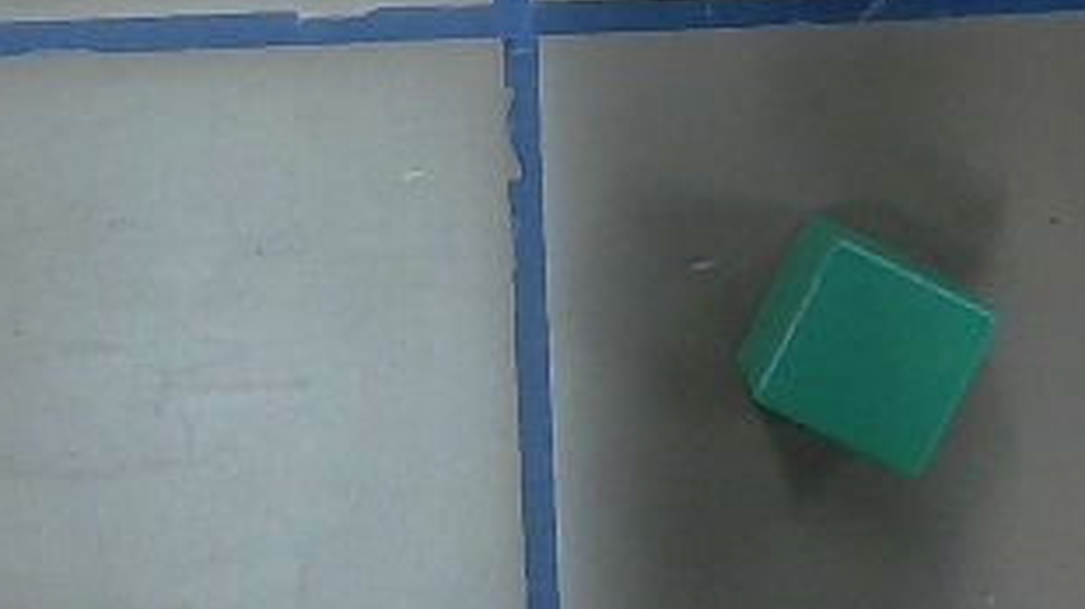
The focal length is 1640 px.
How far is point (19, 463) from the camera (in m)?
0.501
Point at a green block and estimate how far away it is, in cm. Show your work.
Location: (862, 351)
Edges: (768, 298), (959, 394)
Size in pixels = sqrt((959 - 768)**2 + (394 - 298)**2) = 214 px
True size ~ 5.8 cm
Distance = focal length * true size / size in pixels = 1640 * 5.8 / 214 = 44.4 cm
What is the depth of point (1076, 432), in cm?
49.5
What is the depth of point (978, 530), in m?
0.502
